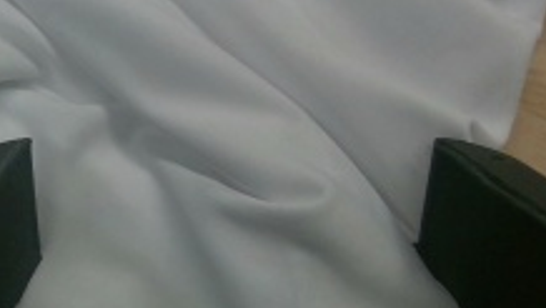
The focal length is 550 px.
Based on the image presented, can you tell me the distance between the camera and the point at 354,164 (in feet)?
0.324

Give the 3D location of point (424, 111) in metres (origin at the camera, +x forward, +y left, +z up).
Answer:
(0.100, -0.026, 0.008)

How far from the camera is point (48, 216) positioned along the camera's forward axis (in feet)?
0.288

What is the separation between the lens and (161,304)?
3.34 inches

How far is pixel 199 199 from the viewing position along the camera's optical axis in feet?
0.293

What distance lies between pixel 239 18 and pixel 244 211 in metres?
0.036

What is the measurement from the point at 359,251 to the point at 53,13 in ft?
0.225

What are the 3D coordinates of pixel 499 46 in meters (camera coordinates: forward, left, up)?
(0.108, -0.041, 0.020)

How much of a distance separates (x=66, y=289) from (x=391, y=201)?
0.185ft

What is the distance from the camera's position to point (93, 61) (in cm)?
9.6

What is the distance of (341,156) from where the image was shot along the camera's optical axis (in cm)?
9.8

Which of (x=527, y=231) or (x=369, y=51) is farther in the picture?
(x=369, y=51)

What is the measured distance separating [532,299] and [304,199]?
33mm

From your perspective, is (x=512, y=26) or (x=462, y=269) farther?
(x=512, y=26)

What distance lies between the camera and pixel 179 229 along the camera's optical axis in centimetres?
8.9

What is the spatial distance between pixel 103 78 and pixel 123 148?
1.4 cm

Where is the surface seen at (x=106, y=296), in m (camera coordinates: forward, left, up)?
(0.084, 0.026, -0.023)

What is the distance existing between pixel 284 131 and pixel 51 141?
4.1 cm

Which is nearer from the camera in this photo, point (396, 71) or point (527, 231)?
point (527, 231)

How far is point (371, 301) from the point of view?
3.48 inches

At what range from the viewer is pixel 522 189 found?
0.253 ft
